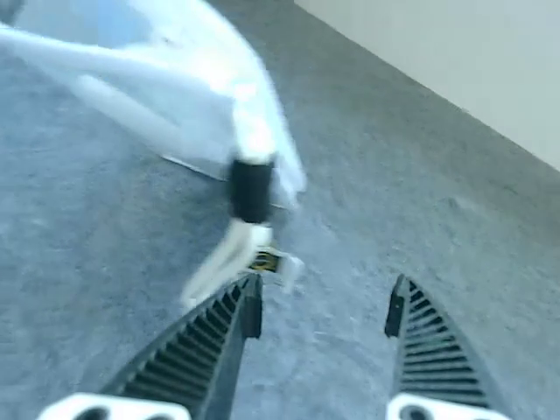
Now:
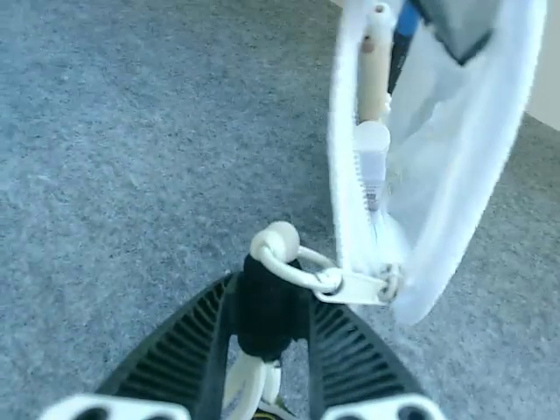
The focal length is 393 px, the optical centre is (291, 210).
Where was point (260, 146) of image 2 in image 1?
hidden
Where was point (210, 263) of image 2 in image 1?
hidden
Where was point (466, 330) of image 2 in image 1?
hidden
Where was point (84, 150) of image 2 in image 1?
[78, 191]
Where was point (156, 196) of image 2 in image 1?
[149, 242]
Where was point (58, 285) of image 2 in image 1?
[46, 340]
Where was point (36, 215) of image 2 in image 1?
[26, 263]
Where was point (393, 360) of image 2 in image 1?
on the gripper
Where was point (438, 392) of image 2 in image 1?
out of view
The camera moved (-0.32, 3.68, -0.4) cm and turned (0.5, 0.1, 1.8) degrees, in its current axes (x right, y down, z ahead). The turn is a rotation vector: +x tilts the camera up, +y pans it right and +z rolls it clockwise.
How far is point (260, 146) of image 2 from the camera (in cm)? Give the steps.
Match in image 1: hidden, so can't triangulate
Depth ~ 32.0 cm
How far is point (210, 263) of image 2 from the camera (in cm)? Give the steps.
Match in image 1: hidden, so can't triangulate
Depth ~ 25.0 cm
